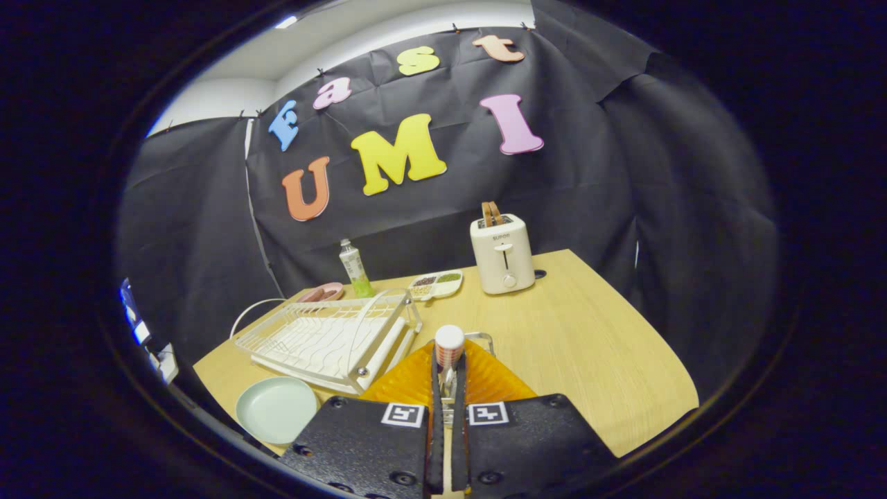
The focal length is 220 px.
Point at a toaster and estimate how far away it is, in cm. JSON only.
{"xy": [500, 241], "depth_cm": 44.4}
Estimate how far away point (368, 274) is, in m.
0.855
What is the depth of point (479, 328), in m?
0.372
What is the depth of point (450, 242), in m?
0.770
